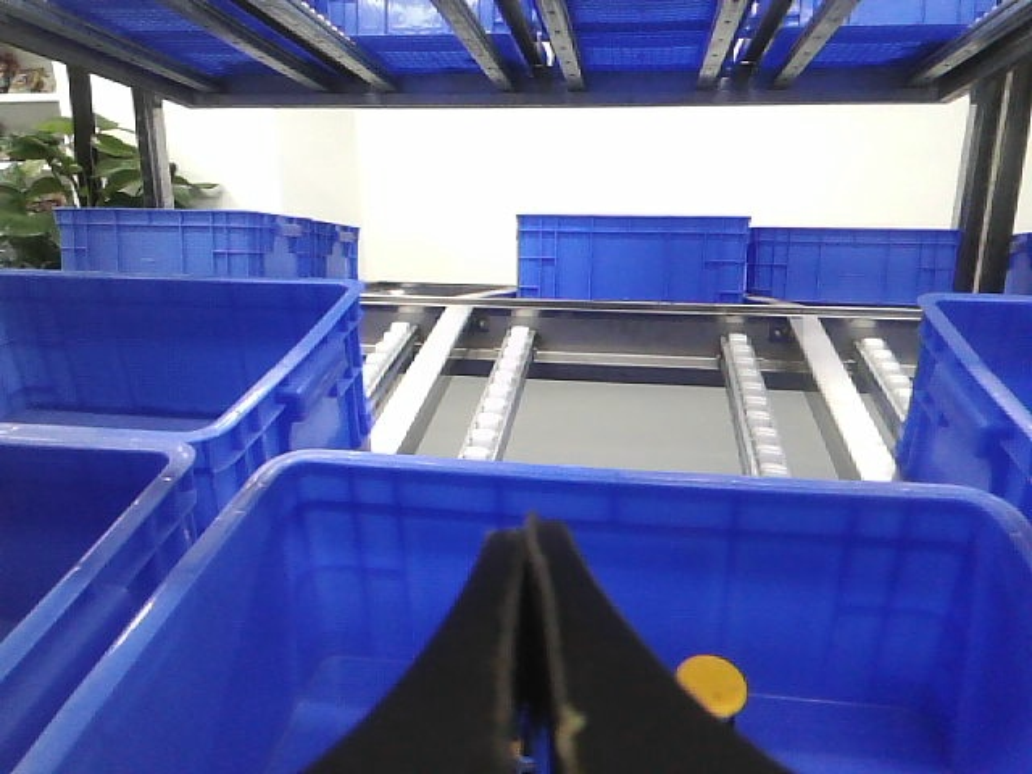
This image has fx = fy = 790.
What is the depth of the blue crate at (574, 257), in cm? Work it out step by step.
Physical size ≈ 42.2 cm
Edges: (520, 255), (746, 260)
Apparent size = sqrt((746 - 520)^2 + (260 - 255)^2) = 226 px
Distance from the camera = focal length * physical size / apparent size = 790 * 42.2 / 226 = 147.5 cm
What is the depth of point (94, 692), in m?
0.330
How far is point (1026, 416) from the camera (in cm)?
52.9
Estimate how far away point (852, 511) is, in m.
0.453
